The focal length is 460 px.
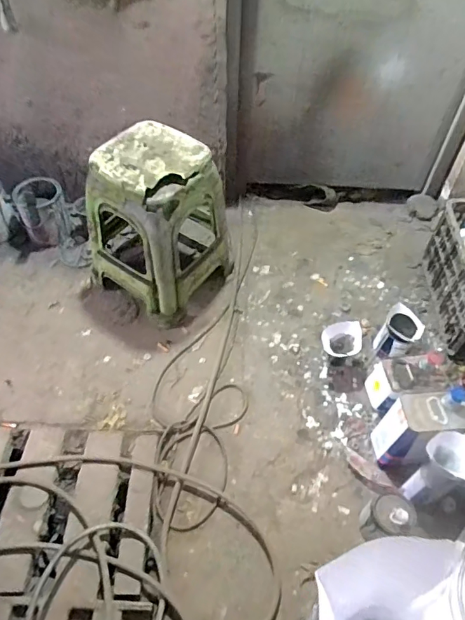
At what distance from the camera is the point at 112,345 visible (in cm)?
151.1

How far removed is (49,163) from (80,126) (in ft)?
0.593

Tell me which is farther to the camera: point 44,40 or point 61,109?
point 61,109

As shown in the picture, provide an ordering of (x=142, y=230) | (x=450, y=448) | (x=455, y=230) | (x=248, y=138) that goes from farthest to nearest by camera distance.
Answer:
1. (x=248, y=138)
2. (x=455, y=230)
3. (x=142, y=230)
4. (x=450, y=448)

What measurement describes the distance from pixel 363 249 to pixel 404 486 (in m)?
0.876

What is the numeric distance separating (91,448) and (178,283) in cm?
54.8

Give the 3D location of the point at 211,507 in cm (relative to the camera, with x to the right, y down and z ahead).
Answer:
(-5.7, 53.2, 124.9)

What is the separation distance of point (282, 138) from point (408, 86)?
0.462 metres

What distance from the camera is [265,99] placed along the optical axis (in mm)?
1629

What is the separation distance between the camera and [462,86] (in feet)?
5.198

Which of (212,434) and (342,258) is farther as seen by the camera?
(342,258)

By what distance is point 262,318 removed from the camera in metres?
1.616

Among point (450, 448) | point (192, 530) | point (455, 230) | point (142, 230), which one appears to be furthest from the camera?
point (455, 230)

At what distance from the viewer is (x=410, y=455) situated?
1222 mm

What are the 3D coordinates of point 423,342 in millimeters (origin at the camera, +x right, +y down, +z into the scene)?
(672, 115, 1635)

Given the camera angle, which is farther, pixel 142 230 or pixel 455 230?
pixel 455 230

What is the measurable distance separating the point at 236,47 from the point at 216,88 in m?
0.141

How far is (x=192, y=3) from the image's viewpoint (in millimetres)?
1346

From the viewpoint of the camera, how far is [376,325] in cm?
159.9

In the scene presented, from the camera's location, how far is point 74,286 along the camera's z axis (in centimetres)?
167.3

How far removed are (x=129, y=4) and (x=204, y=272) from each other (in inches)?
31.73

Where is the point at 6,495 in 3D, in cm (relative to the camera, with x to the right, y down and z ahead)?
(-59.9, 49.2, 123.0)

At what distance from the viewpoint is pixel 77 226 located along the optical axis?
72.11 inches
